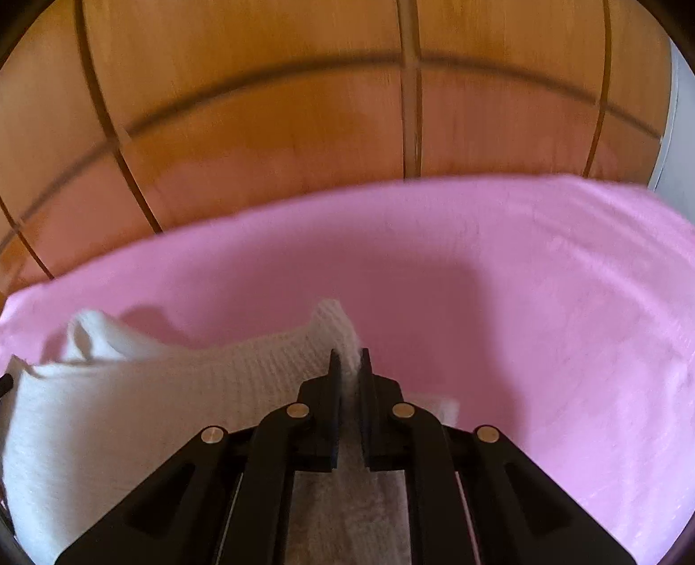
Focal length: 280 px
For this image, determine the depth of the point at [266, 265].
23.2 cm
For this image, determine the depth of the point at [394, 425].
7.5 cm
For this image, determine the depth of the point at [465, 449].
6.6 cm
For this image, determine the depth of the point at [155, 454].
11.6 cm
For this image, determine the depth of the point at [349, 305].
19.5 cm
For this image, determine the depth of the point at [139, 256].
27.4 cm
